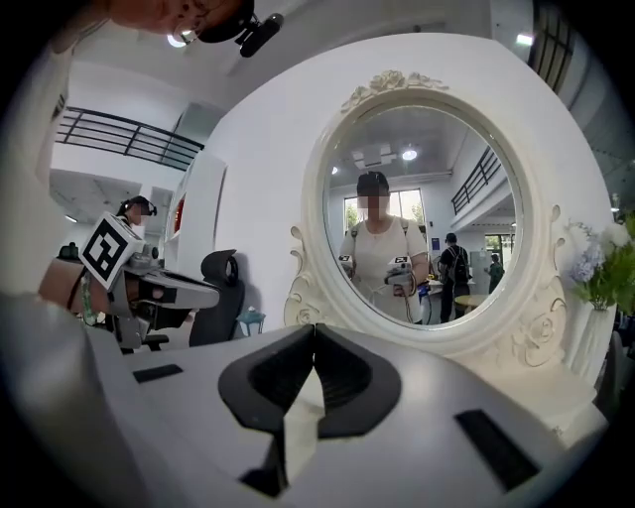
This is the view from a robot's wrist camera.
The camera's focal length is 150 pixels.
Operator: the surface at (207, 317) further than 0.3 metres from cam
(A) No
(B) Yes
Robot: B
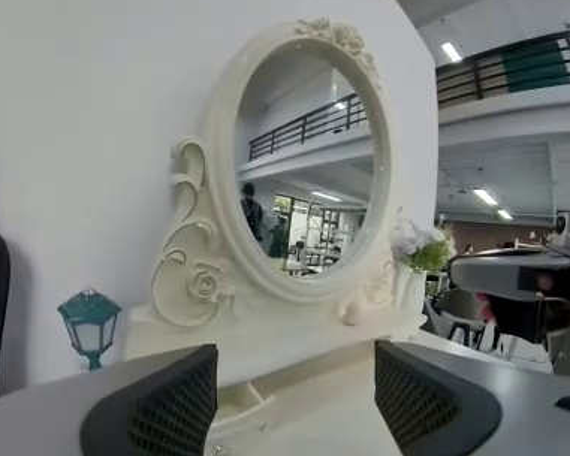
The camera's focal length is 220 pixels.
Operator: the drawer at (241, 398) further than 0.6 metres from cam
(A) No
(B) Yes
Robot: A
